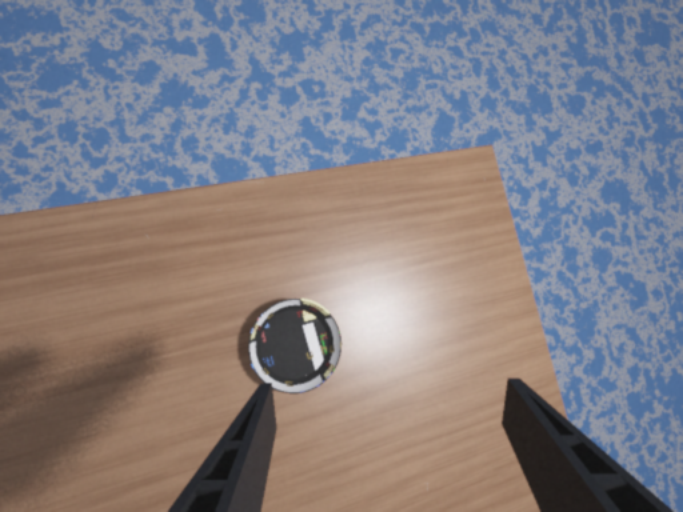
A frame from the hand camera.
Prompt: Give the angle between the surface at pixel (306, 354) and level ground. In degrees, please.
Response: 0°

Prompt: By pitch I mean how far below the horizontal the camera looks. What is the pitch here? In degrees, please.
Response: 74°

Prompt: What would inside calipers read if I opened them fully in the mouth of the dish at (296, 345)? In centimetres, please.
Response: 8.1cm

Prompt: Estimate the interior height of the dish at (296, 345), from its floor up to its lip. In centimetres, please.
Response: 1.6cm

